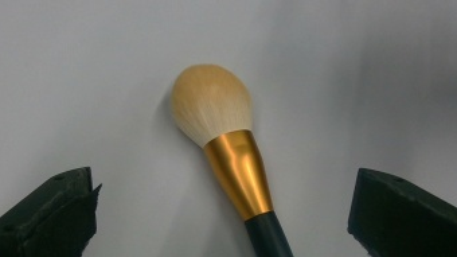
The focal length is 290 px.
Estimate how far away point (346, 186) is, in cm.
17.1
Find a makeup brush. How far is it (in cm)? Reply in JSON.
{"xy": [211, 100], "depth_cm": 15.2}
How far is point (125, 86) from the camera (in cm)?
19.3
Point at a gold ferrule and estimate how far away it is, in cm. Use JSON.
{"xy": [233, 152], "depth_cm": 15.1}
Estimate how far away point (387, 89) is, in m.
0.206
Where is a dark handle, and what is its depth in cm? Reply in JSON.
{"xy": [266, 233], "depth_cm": 13.8}
